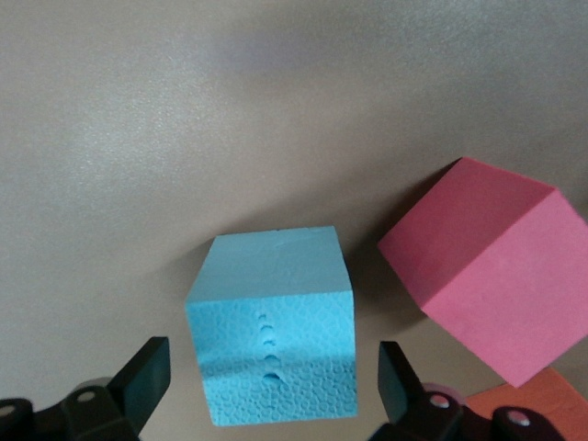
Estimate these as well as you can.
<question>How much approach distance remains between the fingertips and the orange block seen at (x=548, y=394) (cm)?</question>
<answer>Still 3.9 cm.</answer>
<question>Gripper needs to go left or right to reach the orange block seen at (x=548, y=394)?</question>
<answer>For the orange block seen at (x=548, y=394), it's right.</answer>
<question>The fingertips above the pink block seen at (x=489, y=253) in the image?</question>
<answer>No.</answer>
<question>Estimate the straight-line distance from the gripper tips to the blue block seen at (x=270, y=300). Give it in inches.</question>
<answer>2.2 in from the fingertips.</answer>
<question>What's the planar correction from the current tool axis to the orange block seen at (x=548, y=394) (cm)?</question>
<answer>Shift 15.7 cm to the right and 4.1 cm down.</answer>
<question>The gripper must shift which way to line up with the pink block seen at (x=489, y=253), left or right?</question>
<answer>The pink block seen at (x=489, y=253)? right.</answer>
